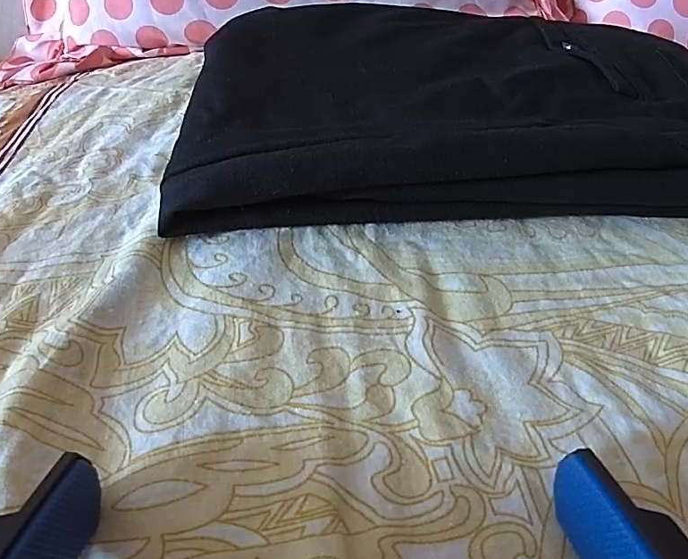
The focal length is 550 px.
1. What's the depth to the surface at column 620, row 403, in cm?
It's 13.0cm away.
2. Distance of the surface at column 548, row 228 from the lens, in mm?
The depth is 199mm.
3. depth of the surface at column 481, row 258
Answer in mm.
Its depth is about 181mm.
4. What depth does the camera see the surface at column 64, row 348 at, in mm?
Estimated at 138mm.
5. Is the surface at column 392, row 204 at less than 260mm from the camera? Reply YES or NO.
YES
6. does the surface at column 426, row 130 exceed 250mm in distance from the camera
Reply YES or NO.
NO
